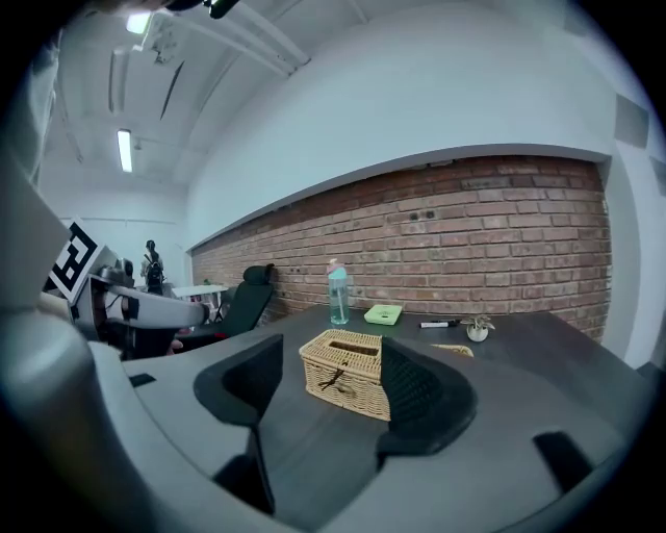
Question: Order the box at 342,386 and the surface at 416,328 by distance to the camera: which is closest?
Answer: The box at 342,386

Question: Find the depth of the surface at 351,372. Roughly is fine. Spell it out.
Answer: Nine inches

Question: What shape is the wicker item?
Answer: A rectangular box

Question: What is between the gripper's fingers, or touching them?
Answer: A woven wicker box is between the fingers, though it's not clear whether they are touching it.

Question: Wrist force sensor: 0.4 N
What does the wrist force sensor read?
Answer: 0.4 N

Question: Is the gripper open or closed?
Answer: The gripper is open.

Question: depth of the surface at 281,250 relative to the surface at 464,274, how much more
Roughly is fine. Spell it out.
Answer: Twenty-four inches

